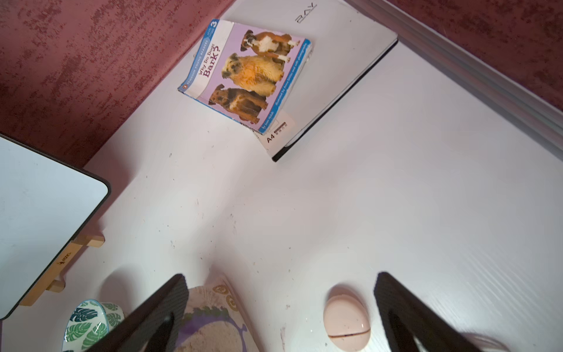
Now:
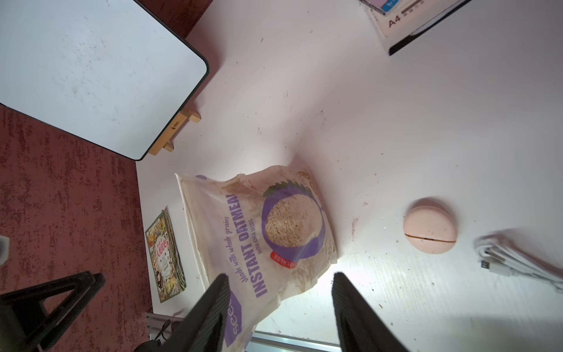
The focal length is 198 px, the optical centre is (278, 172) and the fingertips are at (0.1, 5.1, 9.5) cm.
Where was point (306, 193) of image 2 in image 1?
[220, 317]
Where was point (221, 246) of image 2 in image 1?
out of view
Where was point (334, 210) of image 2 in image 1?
[259, 323]
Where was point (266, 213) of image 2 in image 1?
out of view
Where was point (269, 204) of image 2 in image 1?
out of view
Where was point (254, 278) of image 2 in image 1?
out of view
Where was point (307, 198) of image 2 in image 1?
[221, 323]
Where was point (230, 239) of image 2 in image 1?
out of view
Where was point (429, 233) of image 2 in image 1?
[346, 328]
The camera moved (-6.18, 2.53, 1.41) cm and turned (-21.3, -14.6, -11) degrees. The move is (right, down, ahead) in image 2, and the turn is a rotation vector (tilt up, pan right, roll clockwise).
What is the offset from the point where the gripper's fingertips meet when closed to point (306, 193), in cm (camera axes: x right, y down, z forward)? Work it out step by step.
Match in image 1: (220, 317)
Lens distortion: small
Without the rotation = (220, 317) rotated by (21.3, 14.6, 11) degrees = (262, 215)
Parallax in x = 262 - 306 = -44 px
Pixels from centre = 262 - 278 = -16 px
Depth = (focal length · move right - pixels from centre · move ahead) / parallax = (198 · (-6.18) - (-16) · 1.41) / (-44) = (-1223.64 - (-22.56)) / (-44) = -1201.08 / (-44) = 27.3 cm
Right of the camera ≈ 3.9 cm
Down from the camera ≈ 2.7 cm
Offset = (right, down, depth) - fingertips = (3.9, 2.7, 27.3) - (0.1, 5.1, 9.5) = (3.8, -2.4, 17.8) cm
Is that point where the fingertips would close? no
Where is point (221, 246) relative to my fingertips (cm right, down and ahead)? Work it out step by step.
Match in image 1: out of view, so can't triangulate
Depth ≈ 17.8 cm
Right of the camera ≈ -5.1 cm
Down from the camera ≈ 6.2 cm
Offset = (right, down, depth) - fingertips = (-5.1, 6.2, 17.8) - (0.1, 5.1, 9.5) = (-5.2, 1.1, 8.3) cm
Is that point where the fingertips would close? no
